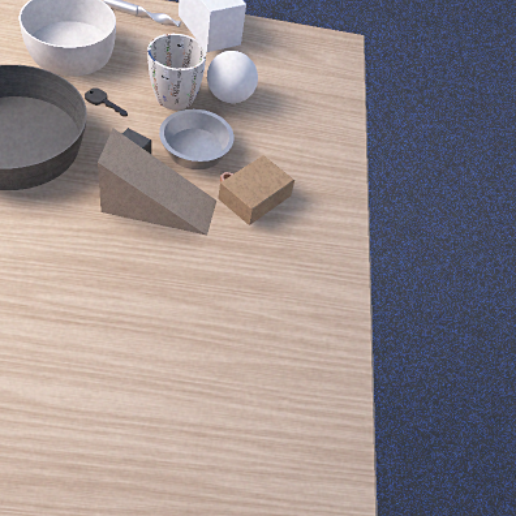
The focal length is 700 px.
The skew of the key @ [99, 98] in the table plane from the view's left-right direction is 35 degrees.
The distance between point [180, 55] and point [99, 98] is 9.5 cm.
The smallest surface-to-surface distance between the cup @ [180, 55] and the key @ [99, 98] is 3.5 cm.
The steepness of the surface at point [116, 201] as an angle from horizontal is 90 degrees.
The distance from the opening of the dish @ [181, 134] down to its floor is 1.7 cm.
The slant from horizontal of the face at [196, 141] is 0 degrees.
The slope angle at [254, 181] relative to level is 0 degrees.
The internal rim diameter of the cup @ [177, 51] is 5.3 cm.
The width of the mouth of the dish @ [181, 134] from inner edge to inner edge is 6.4 cm.
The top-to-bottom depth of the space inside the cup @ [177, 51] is 5.4 cm.
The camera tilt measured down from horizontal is 53 degrees.
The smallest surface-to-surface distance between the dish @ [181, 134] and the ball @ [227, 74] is 2.7 cm.
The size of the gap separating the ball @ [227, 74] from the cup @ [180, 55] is 0.6 cm.
